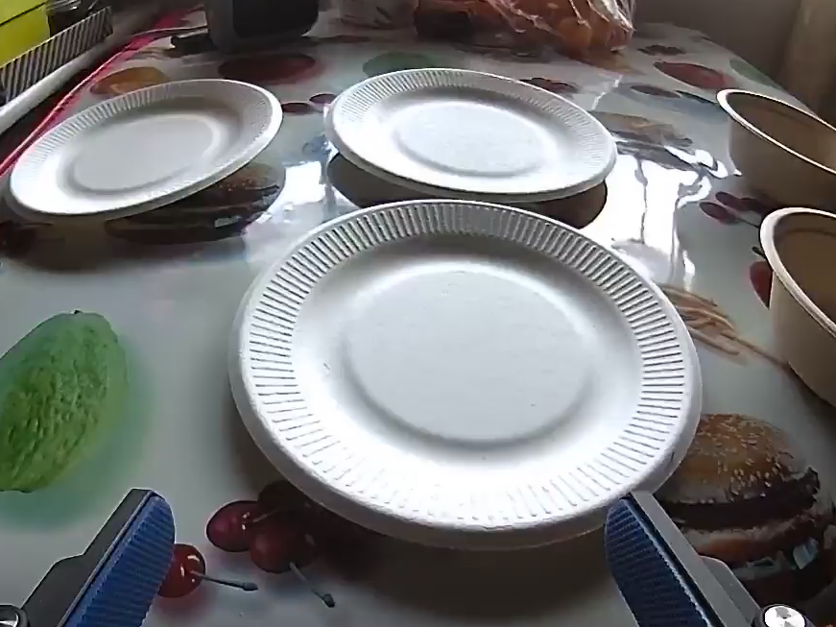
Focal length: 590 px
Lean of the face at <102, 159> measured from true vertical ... 88 degrees
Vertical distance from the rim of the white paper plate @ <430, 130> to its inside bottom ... 1.4 cm
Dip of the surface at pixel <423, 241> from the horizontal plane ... 20 degrees
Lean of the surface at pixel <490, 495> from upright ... 64 degrees
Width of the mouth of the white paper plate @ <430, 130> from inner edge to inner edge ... 15.5 cm
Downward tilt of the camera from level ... 42 degrees
